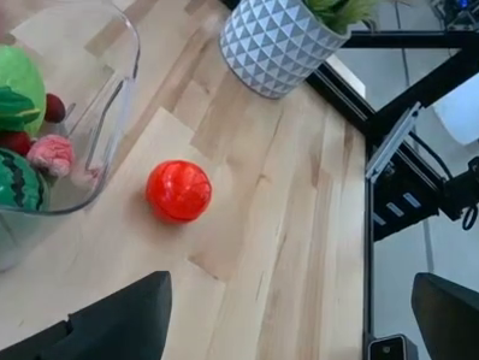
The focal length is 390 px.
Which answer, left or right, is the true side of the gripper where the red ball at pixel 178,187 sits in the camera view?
Left

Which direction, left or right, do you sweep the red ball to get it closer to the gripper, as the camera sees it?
Right

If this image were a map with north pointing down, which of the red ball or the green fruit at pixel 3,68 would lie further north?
The red ball

